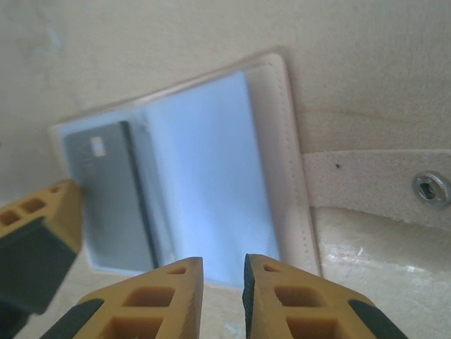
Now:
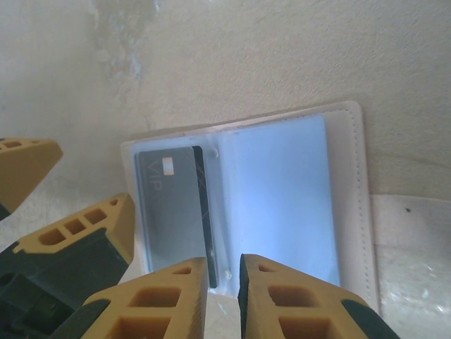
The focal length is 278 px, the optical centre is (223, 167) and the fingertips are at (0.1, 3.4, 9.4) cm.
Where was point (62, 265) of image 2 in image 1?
out of view
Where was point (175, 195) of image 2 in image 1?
[108, 178]
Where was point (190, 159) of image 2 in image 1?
[120, 136]
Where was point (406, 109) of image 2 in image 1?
[329, 58]
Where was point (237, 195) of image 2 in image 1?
[171, 171]
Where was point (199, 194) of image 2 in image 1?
[133, 174]
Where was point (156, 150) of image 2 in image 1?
[84, 130]
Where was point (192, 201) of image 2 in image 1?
[126, 182]
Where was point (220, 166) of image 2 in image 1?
[151, 141]
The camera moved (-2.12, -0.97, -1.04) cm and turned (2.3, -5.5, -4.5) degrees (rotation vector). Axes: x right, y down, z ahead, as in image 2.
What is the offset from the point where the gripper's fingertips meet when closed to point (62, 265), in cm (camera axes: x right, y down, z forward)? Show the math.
Match in image 1: out of view, so can't triangulate
Estimated depth ≈ 12.5 cm
Right of the camera = (x − centre x) × depth ÷ focal length = (62 − 223) × 12.5 ÷ 278 = -7.2 cm
Down from the camera = (y − centre y) × depth ÷ focal length = (265 − 167) × 12.5 ÷ 278 = 4.4 cm
From the fingertips = (right, down, depth) − fingertips = (-7.2, 4.4, 12.5) − (0.1, 3.4, 9.4) = (-7.3, 1.0, 3.1) cm
Between the fingers? no
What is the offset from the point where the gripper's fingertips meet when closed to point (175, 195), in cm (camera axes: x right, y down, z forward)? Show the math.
Match in image 1: (108, 178)
Lens distortion: small
Corrected for the turn = (108, 178) rotated by (-2.3, 5.5, 4.5) degrees = (137, 181)
Parallax in x = 137 − 175 = -38 px
Pixels from centre = 137 − 223 = -86 px
Depth = (focal length × move right − pixels from centre × move ahead) ÷ parallax = (278 × (-2.12) − (-86) × (-1.04)) ÷ (-38) = (-589.36 − 89.44) ÷ (-38) = -678.8 ÷ (-38) = 17.9 cm
Right of the camera = (x − centre x) × depth ÷ focal length = (175 − 223) × 17.9 ÷ 278 = -3.1 cm
Down from the camera = (y − centre y) × depth ÷ focal length = (195 − 167) × 17.9 ÷ 278 = 1.8 cm
From the fingertips = (right, down, depth) − fingertips = (-3.1, 1.8, 17.9) − (0.1, 3.4, 9.4) = (-3.2, -1.6, 8.5) cm
Between the fingers? no
